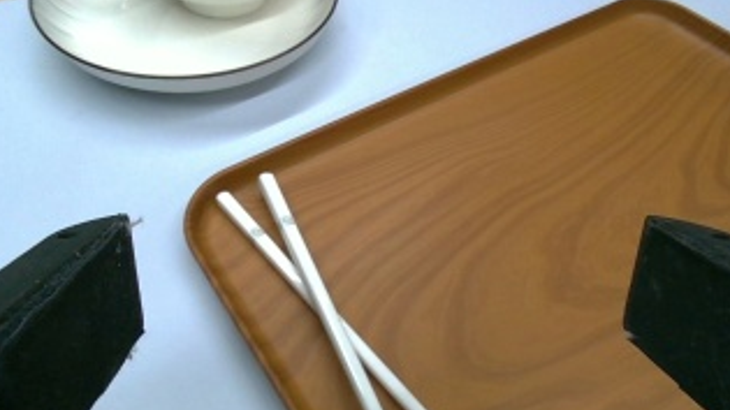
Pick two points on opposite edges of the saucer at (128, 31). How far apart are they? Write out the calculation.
True size ~ 16.0 cm
Opposite edges: (35, 23), (325, 23)
Apparent size = 325 - 35 = 290 px
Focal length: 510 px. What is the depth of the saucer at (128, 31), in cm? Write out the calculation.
Depth = focal length * true size / apparent size = 510 * 16.0 / 290 = 28.1 cm
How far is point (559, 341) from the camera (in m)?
0.214
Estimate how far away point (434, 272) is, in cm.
23.0
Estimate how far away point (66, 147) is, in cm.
26.2
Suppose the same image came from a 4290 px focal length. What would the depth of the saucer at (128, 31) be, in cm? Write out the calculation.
Depth = focal length * true size / apparent size = 4290 * 16.0 / 290 = 236.7 cm
